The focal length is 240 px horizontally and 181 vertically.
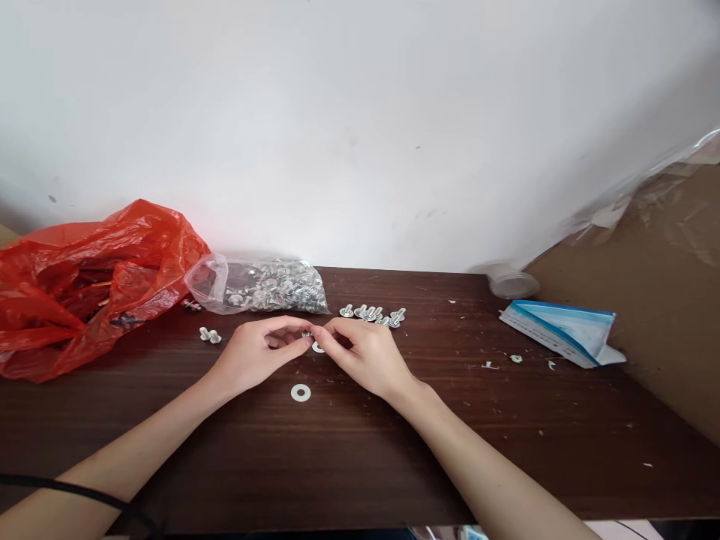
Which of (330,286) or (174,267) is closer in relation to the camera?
(174,267)

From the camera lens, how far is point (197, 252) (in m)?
0.310

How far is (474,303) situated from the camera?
0.486 metres

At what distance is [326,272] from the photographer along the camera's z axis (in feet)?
1.502

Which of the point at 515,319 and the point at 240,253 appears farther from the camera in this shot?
the point at 515,319

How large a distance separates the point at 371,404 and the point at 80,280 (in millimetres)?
472

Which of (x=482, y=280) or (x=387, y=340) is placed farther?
(x=482, y=280)

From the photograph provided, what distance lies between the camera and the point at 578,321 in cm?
41.7

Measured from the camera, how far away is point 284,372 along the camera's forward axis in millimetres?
267

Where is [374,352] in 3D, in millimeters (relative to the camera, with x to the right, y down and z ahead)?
(11, 102, 233)

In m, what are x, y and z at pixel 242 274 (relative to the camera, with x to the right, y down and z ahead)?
(-0.199, 0.011, 0.375)

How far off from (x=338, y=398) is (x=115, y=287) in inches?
12.49

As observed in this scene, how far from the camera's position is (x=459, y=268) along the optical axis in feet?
1.790

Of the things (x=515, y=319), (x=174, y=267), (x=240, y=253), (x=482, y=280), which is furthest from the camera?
(x=482, y=280)

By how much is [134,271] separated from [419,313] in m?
0.426

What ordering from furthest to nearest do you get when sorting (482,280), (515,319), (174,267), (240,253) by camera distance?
(482,280) → (515,319) → (240,253) → (174,267)

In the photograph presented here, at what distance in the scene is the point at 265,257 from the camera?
39.8cm

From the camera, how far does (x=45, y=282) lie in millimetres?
224

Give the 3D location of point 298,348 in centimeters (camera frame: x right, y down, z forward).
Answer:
(-6.3, 10.7, 23.7)

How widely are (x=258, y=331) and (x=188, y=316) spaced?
15.7 cm

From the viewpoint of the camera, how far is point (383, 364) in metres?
0.235

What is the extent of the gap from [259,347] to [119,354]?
0.619ft

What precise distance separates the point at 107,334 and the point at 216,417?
0.549 ft
